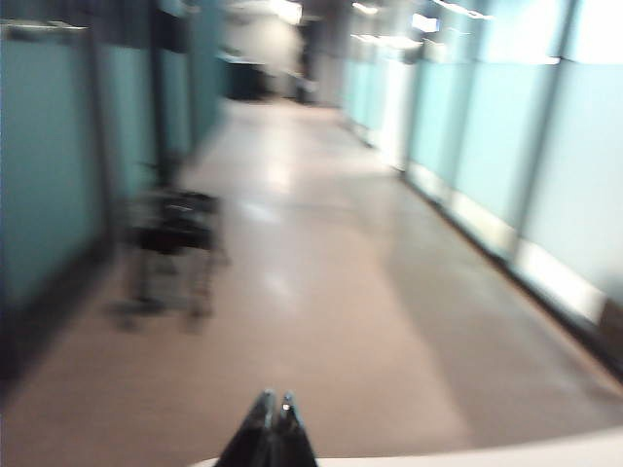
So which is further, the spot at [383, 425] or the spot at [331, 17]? the spot at [331, 17]
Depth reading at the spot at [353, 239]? approximately 10.1 feet
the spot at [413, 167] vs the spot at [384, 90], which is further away the spot at [384, 90]
